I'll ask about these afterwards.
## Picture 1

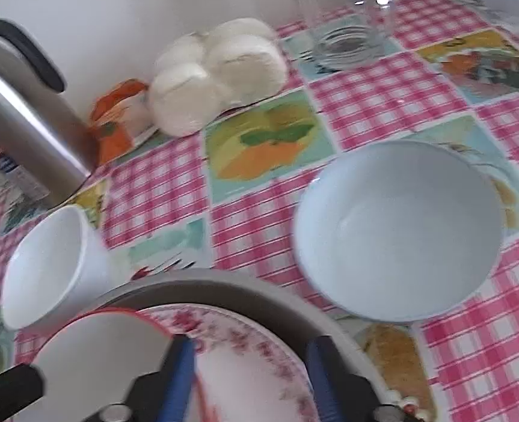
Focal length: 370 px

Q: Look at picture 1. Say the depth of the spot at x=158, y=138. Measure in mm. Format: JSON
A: {"estimate_mm": 417}
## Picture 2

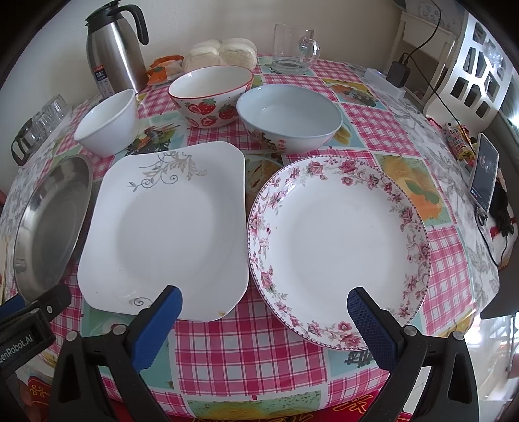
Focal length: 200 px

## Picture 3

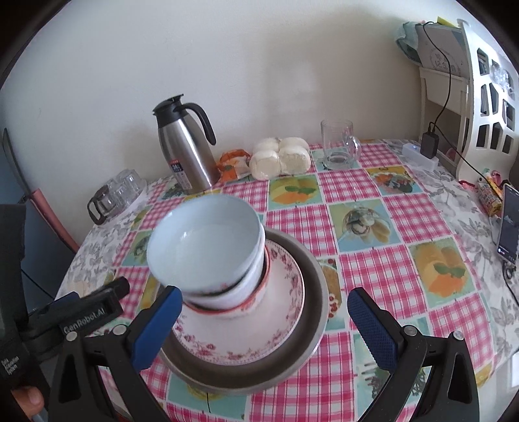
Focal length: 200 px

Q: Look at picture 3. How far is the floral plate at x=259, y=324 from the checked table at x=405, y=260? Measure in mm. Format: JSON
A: {"estimate_mm": 242}
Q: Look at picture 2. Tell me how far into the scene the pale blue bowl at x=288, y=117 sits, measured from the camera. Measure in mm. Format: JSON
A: {"estimate_mm": 213}
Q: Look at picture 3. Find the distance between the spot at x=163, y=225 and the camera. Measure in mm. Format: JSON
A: {"estimate_mm": 195}
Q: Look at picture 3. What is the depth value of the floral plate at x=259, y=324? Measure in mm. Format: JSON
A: {"estimate_mm": 221}
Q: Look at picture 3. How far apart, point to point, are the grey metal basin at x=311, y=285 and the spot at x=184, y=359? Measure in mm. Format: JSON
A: {"estimate_mm": 176}
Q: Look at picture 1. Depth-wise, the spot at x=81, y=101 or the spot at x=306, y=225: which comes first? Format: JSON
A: {"estimate": "spot at x=306, y=225"}
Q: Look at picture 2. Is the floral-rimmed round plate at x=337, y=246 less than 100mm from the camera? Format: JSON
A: {"estimate": false}
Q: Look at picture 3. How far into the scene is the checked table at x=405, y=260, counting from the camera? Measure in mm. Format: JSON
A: {"estimate_mm": 255}
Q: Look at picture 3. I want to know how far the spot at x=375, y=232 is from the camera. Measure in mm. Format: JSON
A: {"estimate_mm": 307}
